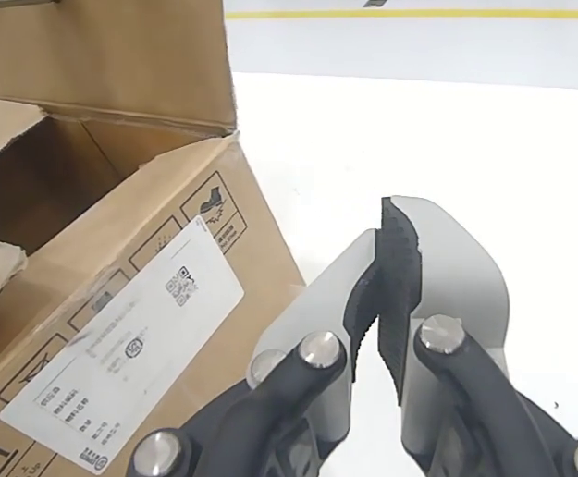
How far is the spot at pixel 449,463 from where the picture was taken? Tell me briefly. Answer: Approximately 7.8cm.
Is the spot at pixel 184,379 less than 23cm from the camera? Answer yes or no. Answer: No
how far is it the spot at pixel 526,104 to the spot at pixel 522,189
Tell me briefly. Answer: It's about 14.7cm.
Looking at this photo, what's the depth of the spot at pixel 145,341? Tell me briefly. Answer: It's about 26.5cm away.
Which object has the greater depth, the spot at pixel 526,104 or the spot at pixel 477,3? Tell me briefly. Answer: That would be the spot at pixel 477,3.
Range to the spot at pixel 471,12? Tell me briefly. Answer: The camera is 203.1cm from the spot at pixel 471,12.
what is distance of the spot at pixel 522,189 to the camera
Tell me briefly. Answer: I'd say 38.6cm.
